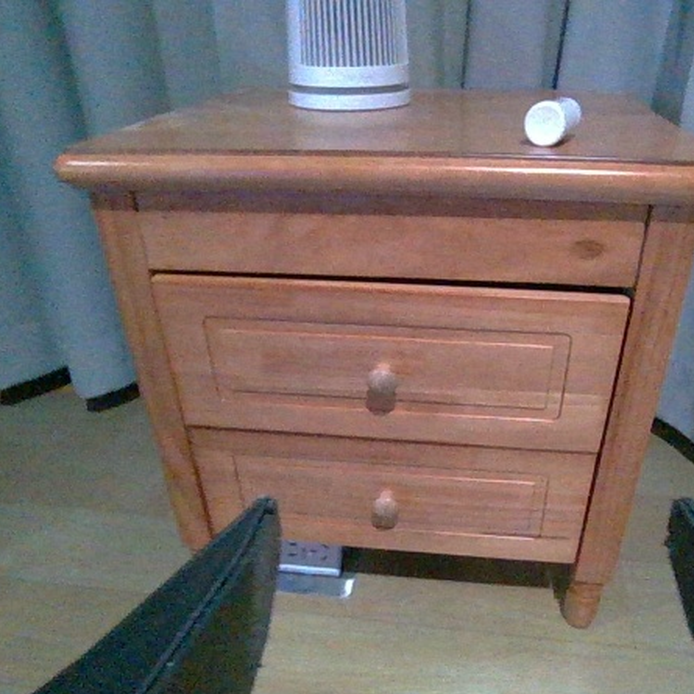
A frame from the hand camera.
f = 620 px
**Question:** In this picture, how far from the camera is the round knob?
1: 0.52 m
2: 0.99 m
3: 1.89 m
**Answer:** 1

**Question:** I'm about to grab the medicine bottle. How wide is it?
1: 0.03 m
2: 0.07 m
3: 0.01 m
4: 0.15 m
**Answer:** 1

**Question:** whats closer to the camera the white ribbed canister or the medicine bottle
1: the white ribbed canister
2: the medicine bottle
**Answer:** 2

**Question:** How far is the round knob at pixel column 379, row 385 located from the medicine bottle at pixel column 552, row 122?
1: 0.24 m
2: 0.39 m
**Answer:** 1

